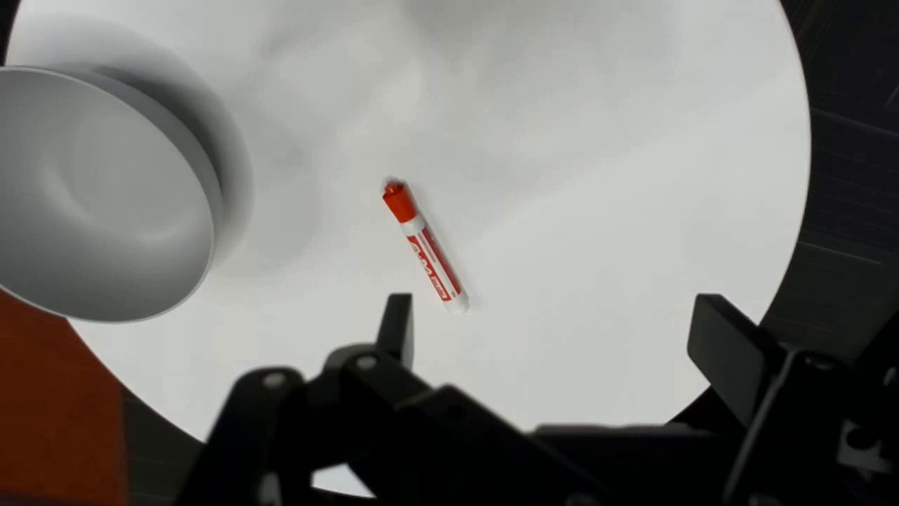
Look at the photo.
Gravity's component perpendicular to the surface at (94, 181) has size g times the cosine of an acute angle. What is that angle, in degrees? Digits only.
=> 3
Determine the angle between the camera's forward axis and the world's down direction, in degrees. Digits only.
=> 31
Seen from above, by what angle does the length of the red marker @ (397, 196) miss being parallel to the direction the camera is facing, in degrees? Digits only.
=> 25
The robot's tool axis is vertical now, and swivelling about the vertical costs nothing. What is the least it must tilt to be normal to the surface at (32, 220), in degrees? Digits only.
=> 59
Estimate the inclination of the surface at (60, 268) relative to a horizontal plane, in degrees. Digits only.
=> 72
